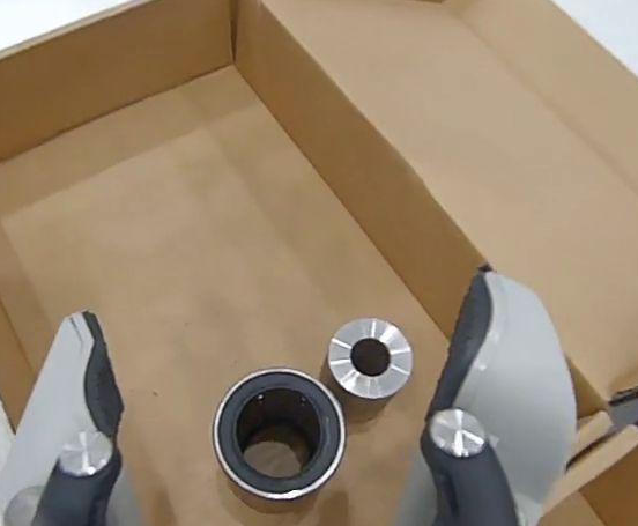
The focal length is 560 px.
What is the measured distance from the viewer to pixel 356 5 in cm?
38.5

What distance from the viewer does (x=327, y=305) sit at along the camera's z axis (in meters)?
0.312

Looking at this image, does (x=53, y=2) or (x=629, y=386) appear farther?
(x=53, y=2)

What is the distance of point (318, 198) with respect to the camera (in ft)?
1.137

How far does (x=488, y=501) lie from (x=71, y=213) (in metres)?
0.311

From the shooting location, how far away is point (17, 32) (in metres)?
0.398

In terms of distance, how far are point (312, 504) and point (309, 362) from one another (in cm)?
7.3

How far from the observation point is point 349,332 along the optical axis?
9.98 inches

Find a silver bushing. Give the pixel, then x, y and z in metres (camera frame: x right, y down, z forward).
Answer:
[370, 358], at (0.022, 0.045, 0.257)

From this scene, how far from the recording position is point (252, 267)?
1.048ft

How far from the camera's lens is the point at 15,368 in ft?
0.813

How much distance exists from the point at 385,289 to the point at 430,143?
83 mm

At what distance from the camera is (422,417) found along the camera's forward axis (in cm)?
28.5

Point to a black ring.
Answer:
[277, 444]

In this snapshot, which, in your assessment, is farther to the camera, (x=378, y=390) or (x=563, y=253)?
(x=563, y=253)

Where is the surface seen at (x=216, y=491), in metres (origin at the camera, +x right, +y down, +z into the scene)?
(-0.052, 0.112, 0.259)

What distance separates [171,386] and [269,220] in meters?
0.115

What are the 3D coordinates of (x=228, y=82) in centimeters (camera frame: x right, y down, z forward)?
(-6.5, -12.3, 38.6)

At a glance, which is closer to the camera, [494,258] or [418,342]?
[494,258]
